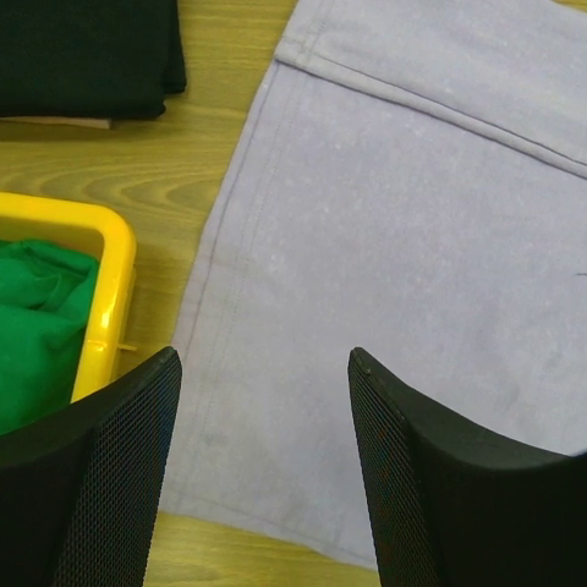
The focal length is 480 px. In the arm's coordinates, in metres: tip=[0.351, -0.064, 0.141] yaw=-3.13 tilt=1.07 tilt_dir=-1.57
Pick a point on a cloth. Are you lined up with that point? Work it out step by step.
Cloth: at (443, 202)
Going straight down, the gripper lands at: (268, 374)
Error right in the picture ≈ 0.104 m
Error up in the picture ≈ 0.100 m
Picture right, in the arm's axes = (cos(yaw), sin(yaw)) = (cos(-3.13), sin(-3.13)) = (-1.000, -0.012)
Picture up, in the arm's axes = (-sin(yaw), cos(yaw)) = (0.012, -1.000)
Move = error right × picture right + error up × picture up = 0.104 × (-1.000, -0.012) + 0.100 × (0.012, -1.000) = (-0.103, -0.101) m
Goal = tip + move = (0.351, -0.064) + (-0.103, -0.101) = (0.248, -0.165) m
Length of the move = √((-0.103)² + (-0.101)²) = 0.144 m
Lined up (within 0.02 m)? 0.144 ≥ 0.02, so no
